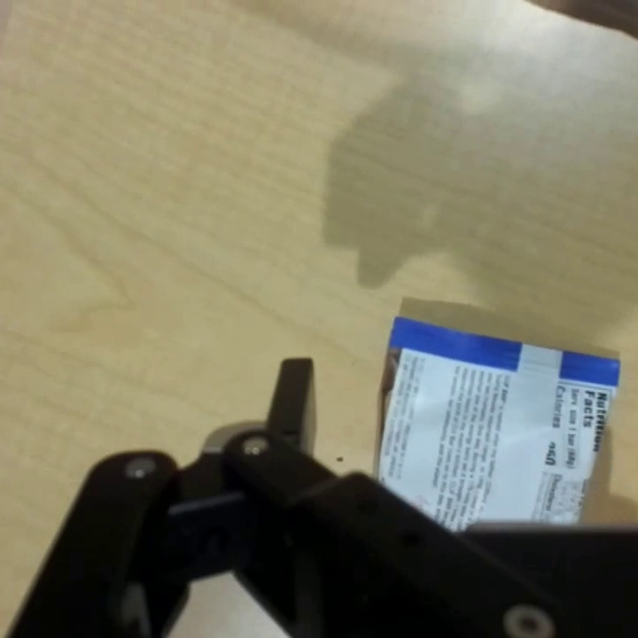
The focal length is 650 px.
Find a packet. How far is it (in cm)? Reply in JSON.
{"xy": [497, 434], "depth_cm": 20.9}
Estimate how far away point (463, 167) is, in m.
0.212
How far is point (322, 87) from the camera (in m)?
0.217
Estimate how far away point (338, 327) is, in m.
0.220
